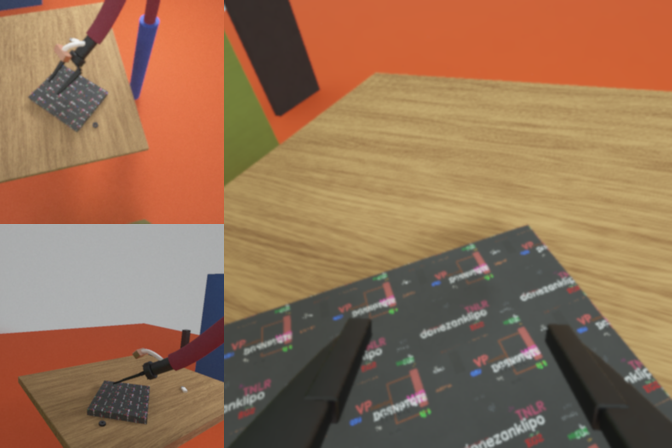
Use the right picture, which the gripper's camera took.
the box at pixel (415, 433) camera depth:
4.9 inches.
nearest pick (pixel (306, 191), pixel (285, 258)):
Pixel (285, 258).
pixel (224, 54) z distance from camera:
21.7 inches.
